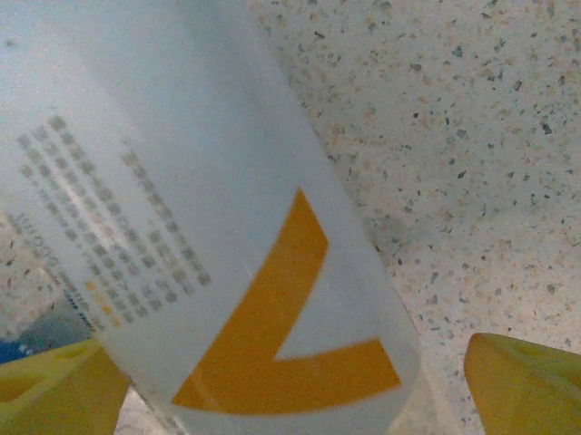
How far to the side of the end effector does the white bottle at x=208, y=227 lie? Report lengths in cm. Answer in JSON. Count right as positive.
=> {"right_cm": -1.6}
